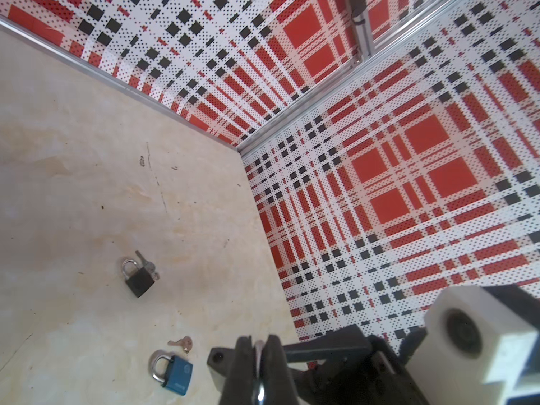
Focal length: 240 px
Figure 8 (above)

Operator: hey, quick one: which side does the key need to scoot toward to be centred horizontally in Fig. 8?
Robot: Right
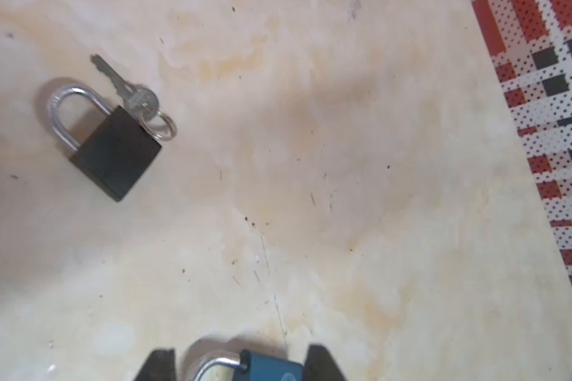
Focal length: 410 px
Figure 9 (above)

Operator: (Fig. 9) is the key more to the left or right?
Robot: Left
